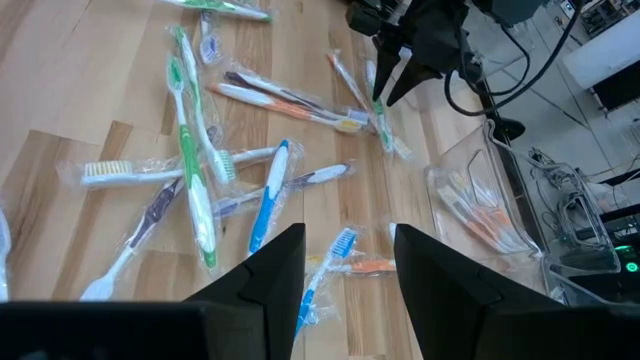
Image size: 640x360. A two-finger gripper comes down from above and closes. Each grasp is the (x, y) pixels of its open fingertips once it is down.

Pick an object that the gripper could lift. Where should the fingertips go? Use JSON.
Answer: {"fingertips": [[326, 232], [358, 253]]}

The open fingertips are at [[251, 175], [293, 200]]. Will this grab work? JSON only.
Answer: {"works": true}

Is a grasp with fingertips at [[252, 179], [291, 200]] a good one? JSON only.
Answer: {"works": true}

